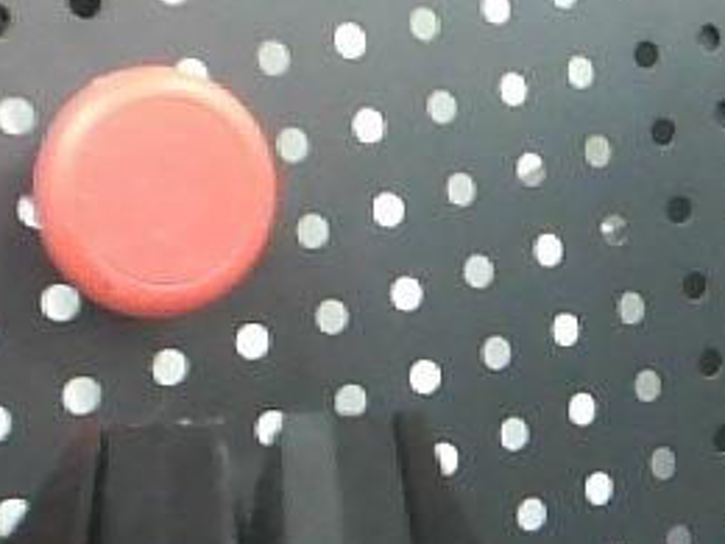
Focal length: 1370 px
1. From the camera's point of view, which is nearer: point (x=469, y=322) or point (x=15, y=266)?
point (x=15, y=266)
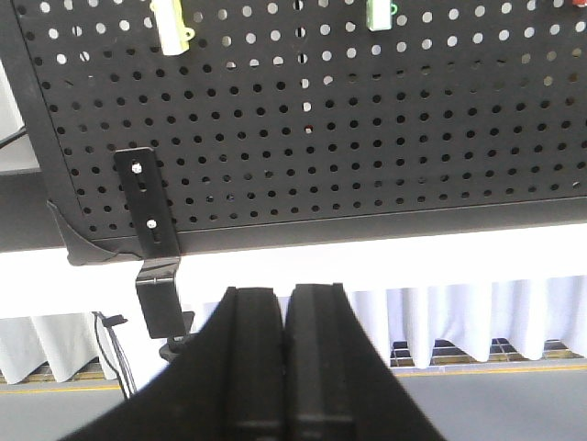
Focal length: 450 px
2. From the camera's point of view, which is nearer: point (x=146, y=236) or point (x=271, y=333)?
point (x=271, y=333)
